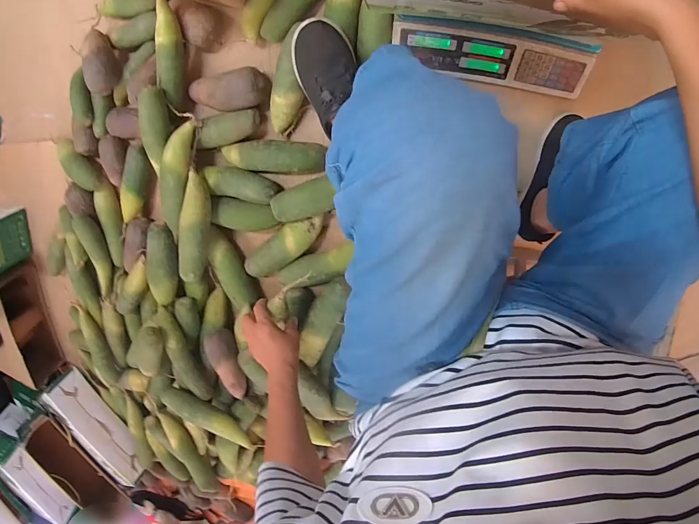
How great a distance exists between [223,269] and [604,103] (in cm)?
77.0

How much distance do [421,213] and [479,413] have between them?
5.49 inches

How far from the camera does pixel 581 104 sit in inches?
22.12

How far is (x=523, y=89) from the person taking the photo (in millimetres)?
582

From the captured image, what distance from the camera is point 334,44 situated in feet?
1.714

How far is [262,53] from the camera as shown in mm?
628

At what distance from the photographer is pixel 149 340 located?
0.717 meters

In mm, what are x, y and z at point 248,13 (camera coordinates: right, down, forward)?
(-188, -417, 568)

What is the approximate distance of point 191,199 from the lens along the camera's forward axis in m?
0.646

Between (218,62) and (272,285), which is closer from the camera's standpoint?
(218,62)

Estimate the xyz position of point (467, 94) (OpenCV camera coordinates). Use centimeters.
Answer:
(6.6, -9.4, 20.1)

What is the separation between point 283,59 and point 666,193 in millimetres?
575

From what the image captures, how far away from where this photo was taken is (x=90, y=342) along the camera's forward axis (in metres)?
0.795

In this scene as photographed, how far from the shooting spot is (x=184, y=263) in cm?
69.1

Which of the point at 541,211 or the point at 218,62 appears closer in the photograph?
the point at 541,211

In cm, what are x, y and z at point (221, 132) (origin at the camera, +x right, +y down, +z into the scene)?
(-22.4, -21.4, 62.7)

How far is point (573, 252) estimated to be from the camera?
382 mm

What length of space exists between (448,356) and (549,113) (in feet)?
1.593

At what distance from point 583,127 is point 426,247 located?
401 mm

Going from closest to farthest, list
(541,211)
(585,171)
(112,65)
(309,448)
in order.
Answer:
(585,171), (309,448), (541,211), (112,65)

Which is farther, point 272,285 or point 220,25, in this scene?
point 272,285

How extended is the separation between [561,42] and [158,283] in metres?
0.833

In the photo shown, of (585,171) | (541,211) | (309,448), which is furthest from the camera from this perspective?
(541,211)
